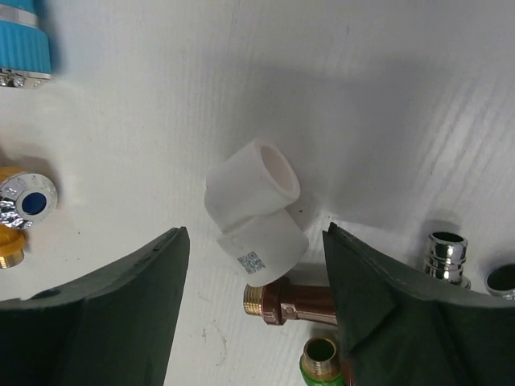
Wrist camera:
What's the range from the camera to the stubby white plastic pipe fitting at (251, 188) (cm)? Tell me briefly.
=> Estimated at 13.9 centimetres.
How wide is the stubby white plastic pipe fitting at (251, 188) from the gripper's point of view (cm)? Tell me briefly.
=> I'd estimate 4.6 centimetres.
